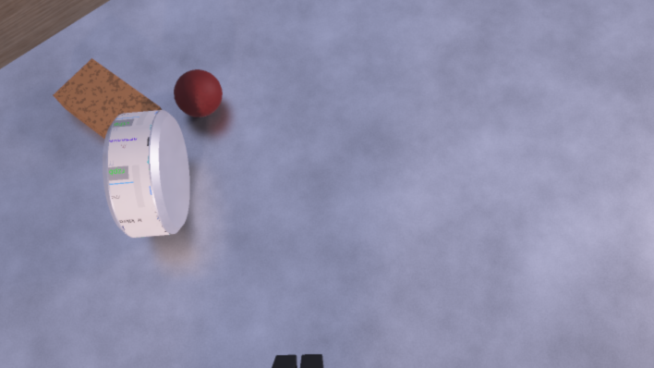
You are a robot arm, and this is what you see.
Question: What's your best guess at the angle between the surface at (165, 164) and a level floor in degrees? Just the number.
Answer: 90

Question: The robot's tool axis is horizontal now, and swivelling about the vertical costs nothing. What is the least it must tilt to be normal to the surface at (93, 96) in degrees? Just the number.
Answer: 90

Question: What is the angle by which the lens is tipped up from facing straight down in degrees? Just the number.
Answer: 22

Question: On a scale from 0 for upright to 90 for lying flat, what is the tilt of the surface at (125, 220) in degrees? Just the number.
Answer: 24

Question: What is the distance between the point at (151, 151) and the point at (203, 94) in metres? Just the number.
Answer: 0.089

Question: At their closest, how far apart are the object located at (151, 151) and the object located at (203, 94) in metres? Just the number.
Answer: 0.021

